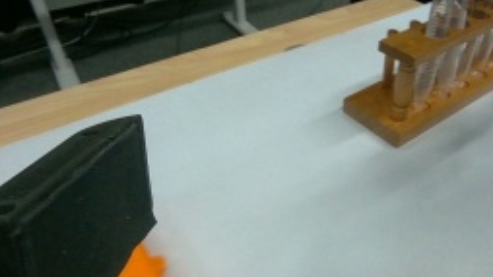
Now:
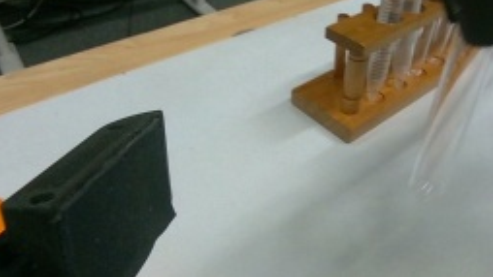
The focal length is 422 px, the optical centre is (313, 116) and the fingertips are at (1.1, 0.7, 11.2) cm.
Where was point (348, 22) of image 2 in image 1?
[398, 36]
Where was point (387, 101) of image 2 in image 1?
[432, 110]
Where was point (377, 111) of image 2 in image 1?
[423, 119]
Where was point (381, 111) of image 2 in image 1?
[427, 119]
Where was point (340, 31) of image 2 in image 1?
[392, 45]
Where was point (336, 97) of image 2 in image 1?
[386, 106]
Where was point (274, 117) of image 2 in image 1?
[326, 124]
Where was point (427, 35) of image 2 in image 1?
[470, 50]
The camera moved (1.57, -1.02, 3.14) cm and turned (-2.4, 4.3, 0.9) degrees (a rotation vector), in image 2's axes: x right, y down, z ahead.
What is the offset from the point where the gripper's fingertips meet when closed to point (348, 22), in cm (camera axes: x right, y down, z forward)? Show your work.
Match in image 1: (398, 36)
Lens distortion: small
Without the rotation = (398, 36) rotated by (2.4, -4.3, -0.9) degrees = (365, 18)
Disparity in x = 365 − 348 = 17 px
Pixels from centre = 365 − 313 = 52 px
Depth = (focal length × move right − pixels from centre × move ahead) / disparity = (422 × 1.57 − 52 × 3.14) / 17 = (662.54 − 163.28) / 17 = 499.26 / 17 = 29.4 cm
Right of the camera = (x − centre x) × depth / focal length = (348 − 313) × 29.4 / 422 = 2.4 cm
Down from the camera = (y − centre y) × depth / focal length = (22 − 116) × 29.4 / 422 = -6.5 cm
Offset = (right, down, depth) − fingertips = (2.4, -6.5, 29.4) − (1.1, 0.7, 11.2) = (1.3, -7.2, 18.2) cm
Between the fingers? no
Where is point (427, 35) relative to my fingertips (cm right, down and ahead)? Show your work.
Match in image 1: (470, 50)
Lens distortion: small
Without the rotation = (470, 50) rotated by (2.4, -4.3, -0.9) degrees = (435, 31)
Disparity in x = 435 − 427 = 8 px, too small to triangulate
Depth by eye ≈ 35.6 cm
Right of the camera = (x − centre x) × depth / focal length = (427 − 313) × 35.6 / 422 = 9.6 cm
Down from the camera = (y − centre y) × depth / focal length = (35 − 116) × 35.6 / 422 = -6.8 cm
Offset = (right, down, depth) − fingertips = (9.6, -6.8, 35.6) − (1.1, 0.7, 11.2) = (8.5, -7.5, 24.4) cm
Between the fingers? no
